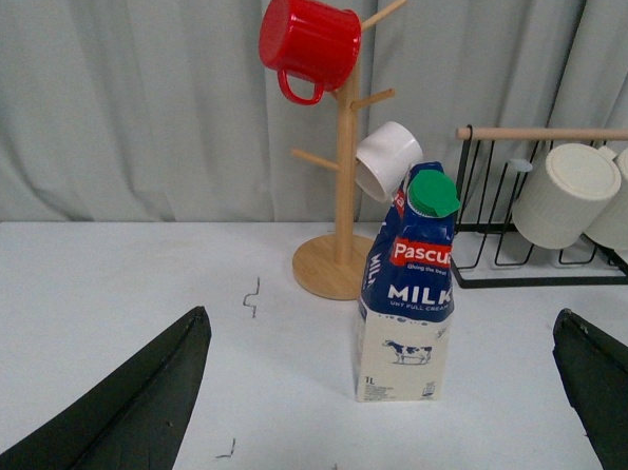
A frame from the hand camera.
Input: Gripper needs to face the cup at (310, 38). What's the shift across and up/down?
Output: I'd say 1.1 inches to the left and 1.1 inches up.
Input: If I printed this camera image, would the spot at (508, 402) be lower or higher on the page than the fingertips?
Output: In the camera image, the spot at (508, 402) appears lower than the fingertips.
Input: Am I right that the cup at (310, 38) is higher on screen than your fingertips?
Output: Yes.
